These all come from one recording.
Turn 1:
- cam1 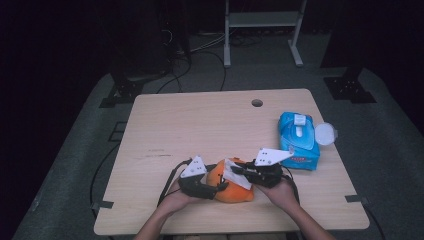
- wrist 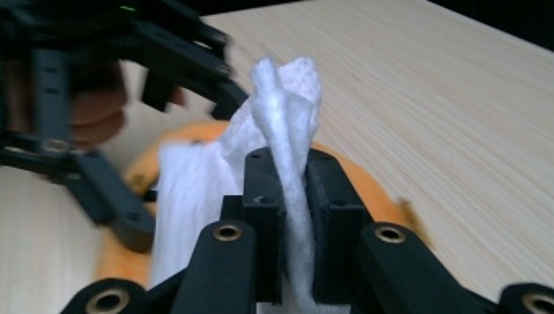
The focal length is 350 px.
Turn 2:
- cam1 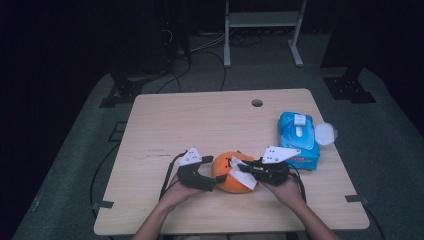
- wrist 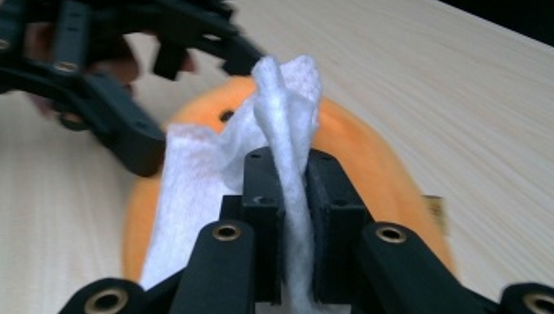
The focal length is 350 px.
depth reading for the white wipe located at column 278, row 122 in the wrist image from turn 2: 10 centimeters
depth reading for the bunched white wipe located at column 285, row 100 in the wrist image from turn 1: 11 centimeters
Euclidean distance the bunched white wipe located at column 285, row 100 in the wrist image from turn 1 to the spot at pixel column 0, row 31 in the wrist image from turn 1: 12 centimeters
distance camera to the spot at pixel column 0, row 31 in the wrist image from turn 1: 13 centimeters
